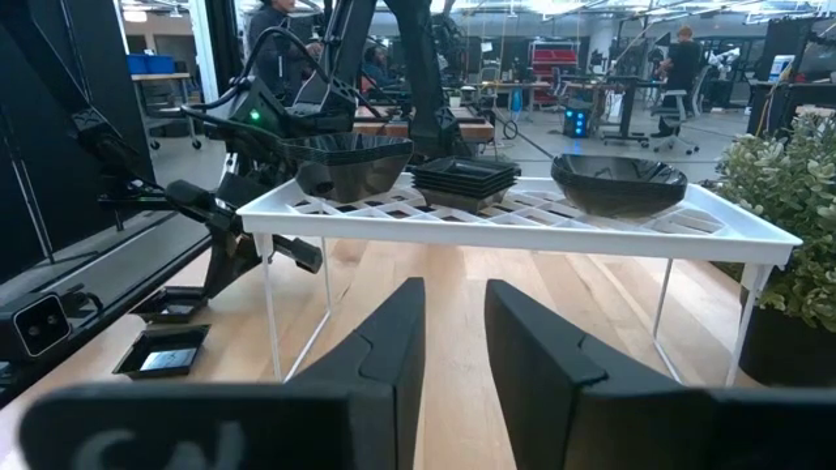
Is the gripper's aim off the round black bowl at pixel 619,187 by no more than 5cm? Answer in JSON.
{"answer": false}
Give the lateral move that would center the gripper on the small glossy black square plate at pixel 161,357. Report lengths in centimetres. Answer in JSON. Positive means left.
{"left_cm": 23.5}
In image space from the wrist cam, does the gripper go up or down toward the small glossy black square plate at pixel 161,357? Answer in JSON.
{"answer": "down"}
Sideways, where's the white tray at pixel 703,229 compared to the fingertips (centimetres)? Answer in JSON. Positive means left.
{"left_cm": -18.1}
Distance from the jaw tips to the small glossy black square plate at pixel 161,357 along the approach axis (centimetres)? Answer in JSON.
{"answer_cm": 21.0}
With 30cm more along my pointing direction, would I still be short of the round black bowl? Answer in JSON.
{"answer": false}
